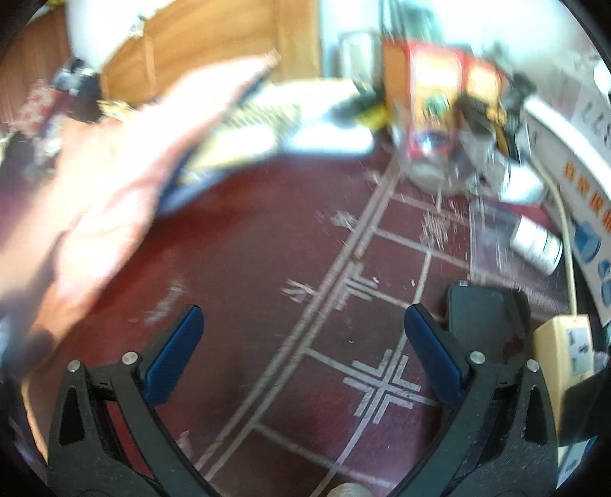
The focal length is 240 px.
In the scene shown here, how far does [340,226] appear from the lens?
20.7 centimetres

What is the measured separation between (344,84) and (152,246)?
31.2 centimetres

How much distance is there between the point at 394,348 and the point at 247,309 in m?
0.105

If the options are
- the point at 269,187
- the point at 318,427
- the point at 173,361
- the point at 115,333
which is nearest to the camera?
the point at 173,361

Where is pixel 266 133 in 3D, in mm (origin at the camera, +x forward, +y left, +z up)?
(240, 41, 130)

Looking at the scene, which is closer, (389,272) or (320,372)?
(320,372)

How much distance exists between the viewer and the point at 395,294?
0.524 ft

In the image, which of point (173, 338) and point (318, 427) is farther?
point (318, 427)

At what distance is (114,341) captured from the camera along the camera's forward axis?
0.146m

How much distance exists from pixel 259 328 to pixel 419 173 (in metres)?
0.224

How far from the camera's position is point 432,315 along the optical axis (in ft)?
0.478

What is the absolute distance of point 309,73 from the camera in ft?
1.347

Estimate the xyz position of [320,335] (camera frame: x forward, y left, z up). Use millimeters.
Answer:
(147, -12, -56)

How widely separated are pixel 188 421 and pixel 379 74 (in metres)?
0.499

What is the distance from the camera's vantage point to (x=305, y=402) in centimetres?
12.0

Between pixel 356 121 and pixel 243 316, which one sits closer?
pixel 243 316

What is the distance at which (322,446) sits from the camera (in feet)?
0.330

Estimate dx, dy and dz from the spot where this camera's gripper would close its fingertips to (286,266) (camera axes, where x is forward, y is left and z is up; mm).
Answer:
(56, 14, 23)

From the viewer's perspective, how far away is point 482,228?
191mm

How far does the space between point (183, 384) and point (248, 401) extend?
0.050 metres

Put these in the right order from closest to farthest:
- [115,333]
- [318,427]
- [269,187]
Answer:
[318,427] < [115,333] < [269,187]

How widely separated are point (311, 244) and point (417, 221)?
0.340 ft

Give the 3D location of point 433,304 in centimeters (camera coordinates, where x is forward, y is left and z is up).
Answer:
(15.1, -9.5, -4.0)

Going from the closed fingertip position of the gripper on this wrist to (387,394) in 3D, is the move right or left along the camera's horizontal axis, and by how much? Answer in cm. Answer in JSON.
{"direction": "right", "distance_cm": 5.0}

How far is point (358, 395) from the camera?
11.9 centimetres

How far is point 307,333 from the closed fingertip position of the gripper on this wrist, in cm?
2.7

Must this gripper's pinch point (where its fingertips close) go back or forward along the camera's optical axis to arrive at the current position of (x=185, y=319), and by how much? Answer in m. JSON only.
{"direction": "back", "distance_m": 0.039}
